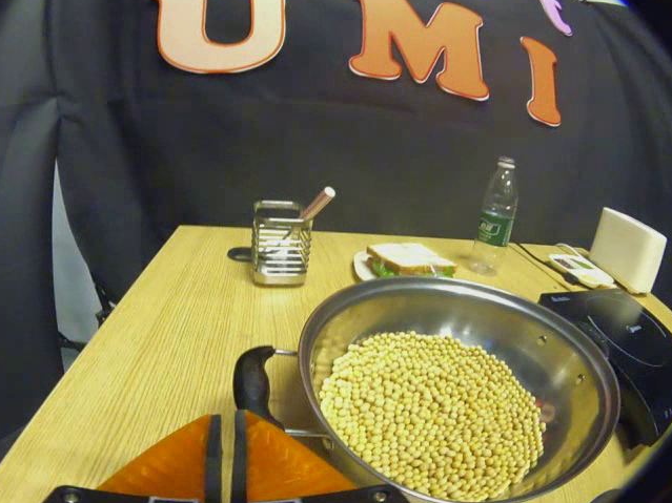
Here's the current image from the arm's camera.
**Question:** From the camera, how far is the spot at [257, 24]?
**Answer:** 547 mm

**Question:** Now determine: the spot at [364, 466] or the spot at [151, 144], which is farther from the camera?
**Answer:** the spot at [151, 144]

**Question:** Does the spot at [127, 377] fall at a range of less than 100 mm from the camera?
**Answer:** nope

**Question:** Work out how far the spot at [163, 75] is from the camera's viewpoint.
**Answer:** 558 mm

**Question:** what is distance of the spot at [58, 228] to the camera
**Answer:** 547 mm

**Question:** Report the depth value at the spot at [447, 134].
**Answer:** 724 mm

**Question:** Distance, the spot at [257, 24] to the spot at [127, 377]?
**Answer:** 747 mm

